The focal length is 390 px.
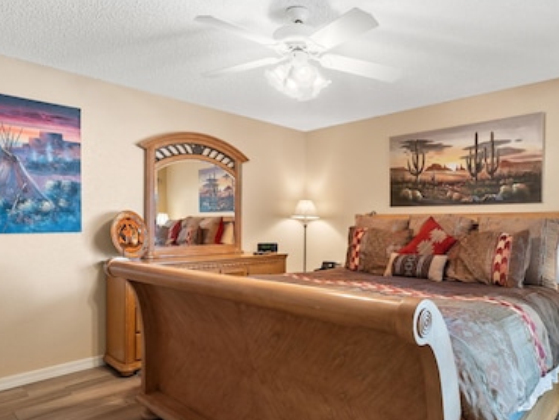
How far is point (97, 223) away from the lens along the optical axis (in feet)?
11.7

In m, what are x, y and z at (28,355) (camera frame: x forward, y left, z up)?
(3.25, 1.82, -1.09)

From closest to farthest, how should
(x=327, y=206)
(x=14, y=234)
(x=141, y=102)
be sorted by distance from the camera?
1. (x=14, y=234)
2. (x=141, y=102)
3. (x=327, y=206)

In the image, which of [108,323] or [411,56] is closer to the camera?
[411,56]

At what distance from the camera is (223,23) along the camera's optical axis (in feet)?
6.38

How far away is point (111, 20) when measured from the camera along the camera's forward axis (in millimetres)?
2545

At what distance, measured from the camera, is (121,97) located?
12.2 ft

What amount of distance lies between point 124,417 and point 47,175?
74.6 inches

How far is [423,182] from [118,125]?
9.29 ft

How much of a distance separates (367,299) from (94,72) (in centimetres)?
320

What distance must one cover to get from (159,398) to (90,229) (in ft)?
5.50

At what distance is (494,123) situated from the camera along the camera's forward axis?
10.5 ft

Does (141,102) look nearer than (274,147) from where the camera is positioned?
Yes

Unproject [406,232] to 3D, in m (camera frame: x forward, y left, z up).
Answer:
(3.24, -1.12, -0.20)

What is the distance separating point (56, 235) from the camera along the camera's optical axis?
3385mm

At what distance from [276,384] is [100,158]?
105 inches

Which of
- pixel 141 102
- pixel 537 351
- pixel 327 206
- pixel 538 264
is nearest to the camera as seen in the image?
pixel 537 351

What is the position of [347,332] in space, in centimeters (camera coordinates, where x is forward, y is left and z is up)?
(133, -25, -43)

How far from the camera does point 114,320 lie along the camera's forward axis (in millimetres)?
3441

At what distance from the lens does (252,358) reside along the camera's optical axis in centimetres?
177

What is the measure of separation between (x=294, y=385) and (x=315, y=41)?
5.42 ft

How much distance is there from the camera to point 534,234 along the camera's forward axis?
2566 mm

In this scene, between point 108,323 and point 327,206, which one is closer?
point 108,323
